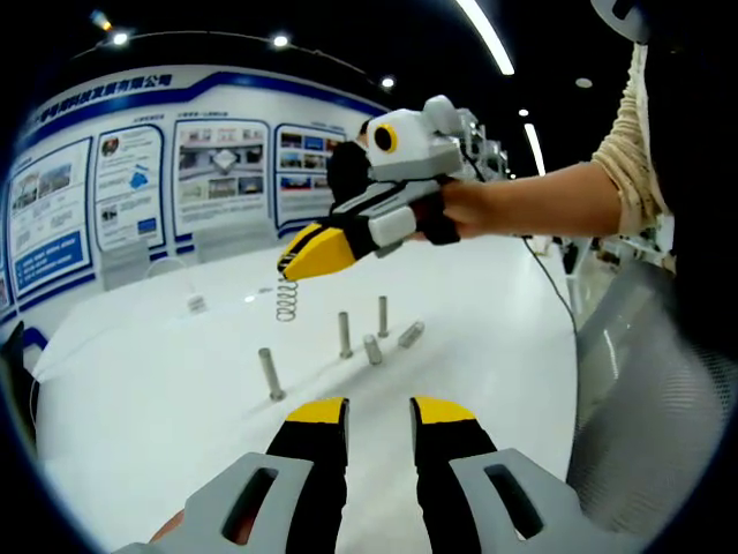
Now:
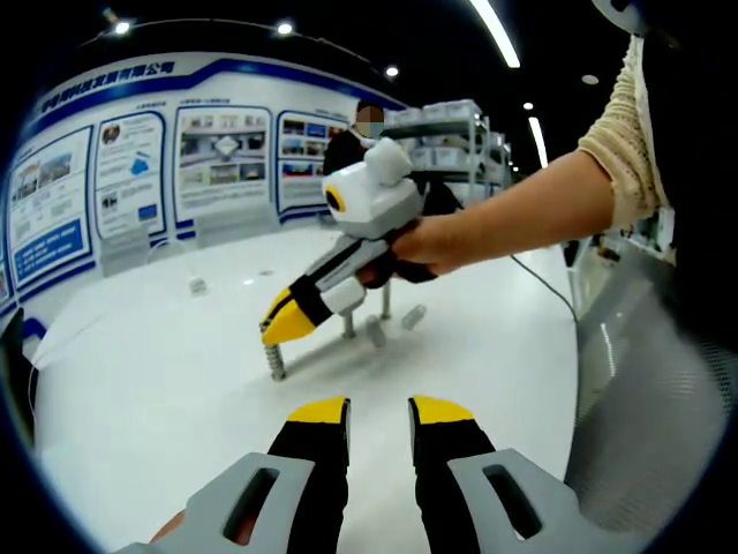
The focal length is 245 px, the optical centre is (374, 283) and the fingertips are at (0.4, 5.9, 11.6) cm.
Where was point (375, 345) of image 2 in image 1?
[373, 362]
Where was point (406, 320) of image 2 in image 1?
[403, 338]
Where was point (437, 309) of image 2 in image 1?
[437, 323]
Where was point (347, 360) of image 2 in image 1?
[344, 378]
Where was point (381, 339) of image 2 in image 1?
[379, 356]
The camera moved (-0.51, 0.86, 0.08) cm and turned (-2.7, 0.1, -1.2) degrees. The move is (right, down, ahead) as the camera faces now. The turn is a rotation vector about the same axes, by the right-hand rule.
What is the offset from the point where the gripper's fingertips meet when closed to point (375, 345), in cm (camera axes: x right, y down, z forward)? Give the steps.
In image 1: (373, 362)
Lens distortion: small
Without the rotation = (373, 362) rotated by (2.7, -0.1, 1.2) degrees = (371, 349)
Disparity in x = 371 - 375 = -4 px, too small to triangulate
Estimated depth: about 28.0 cm
Right of the camera: about 0.1 cm
Down from the camera: about 7.3 cm
Offset = (right, down, depth) - fingertips = (0.1, 7.3, 28.0) - (0.4, 5.9, 11.6) = (-0.3, 1.4, 16.4) cm
Between the fingers? no
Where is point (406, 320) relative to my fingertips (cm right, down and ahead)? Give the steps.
In image 1: (403, 338)
Lens distortion: small
Without the rotation = (403, 338) rotated by (2.7, -0.1, 1.2) degrees = (401, 327)
Disparity in y = 327 - 320 = 7 px, too small to triangulate
Estimated depth: about 31.8 cm
Right of the camera = (x - centre x) * depth / focal length = (406 - 374) * 31.8 / 245 = 4.2 cm
Down from the camera = (y - centre y) * depth / focal length = (320 - 283) * 31.8 / 245 = 4.8 cm
Offset = (right, down, depth) - fingertips = (4.2, 4.8, 31.8) - (0.4, 5.9, 11.6) = (3.8, -1.1, 20.2) cm
Between the fingers? no
